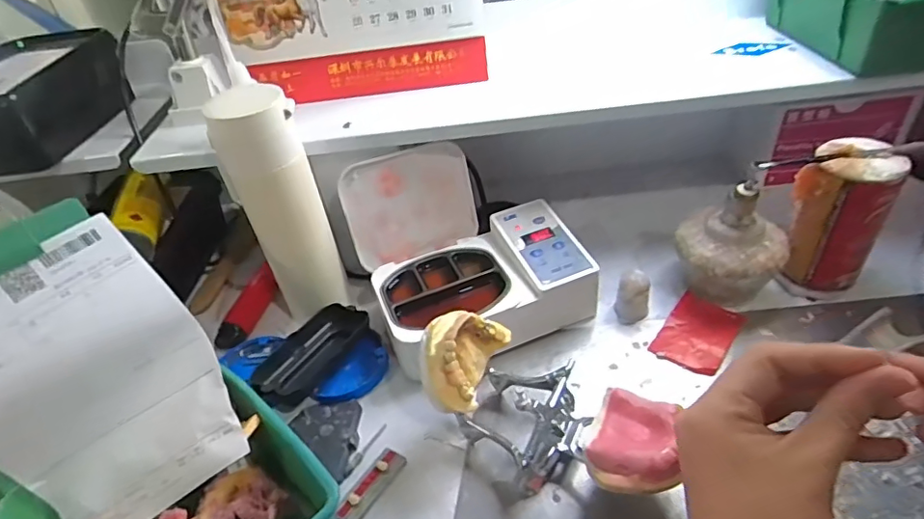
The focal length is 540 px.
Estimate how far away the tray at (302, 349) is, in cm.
48.2
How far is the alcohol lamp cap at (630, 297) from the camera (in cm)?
49.5
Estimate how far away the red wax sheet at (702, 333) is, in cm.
47.8
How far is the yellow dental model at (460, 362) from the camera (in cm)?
39.0
